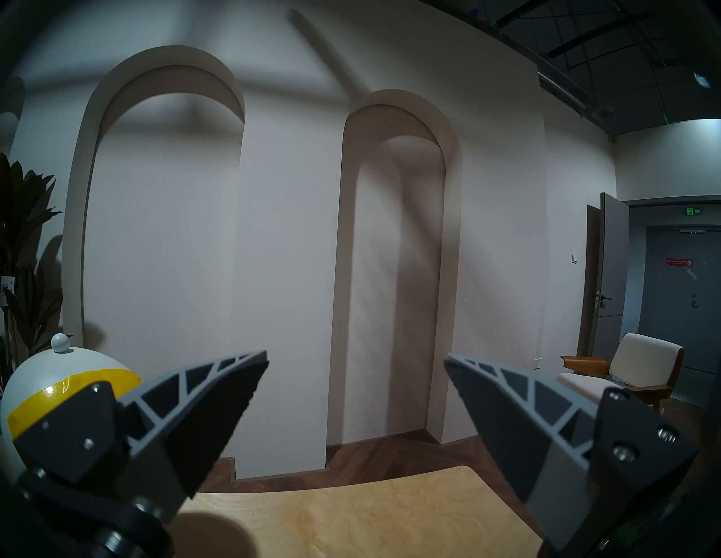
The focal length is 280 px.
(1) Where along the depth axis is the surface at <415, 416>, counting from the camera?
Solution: roughly 82.8 inches
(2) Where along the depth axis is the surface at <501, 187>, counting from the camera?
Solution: roughly 80.4 inches
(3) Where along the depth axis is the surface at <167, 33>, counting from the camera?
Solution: roughly 46.0 inches
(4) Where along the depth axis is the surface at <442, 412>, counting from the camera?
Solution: roughly 76.6 inches
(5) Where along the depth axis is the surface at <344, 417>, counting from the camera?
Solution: roughly 74.1 inches
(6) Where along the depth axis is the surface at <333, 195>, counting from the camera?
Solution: roughly 63.6 inches
